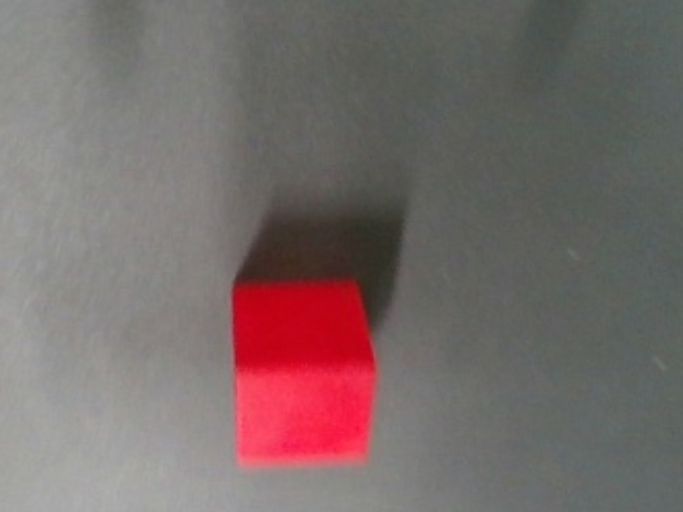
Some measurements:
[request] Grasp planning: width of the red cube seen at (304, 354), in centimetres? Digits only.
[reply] 3.2
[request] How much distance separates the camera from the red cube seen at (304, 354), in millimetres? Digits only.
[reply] 192
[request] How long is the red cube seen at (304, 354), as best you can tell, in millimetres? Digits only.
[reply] 47
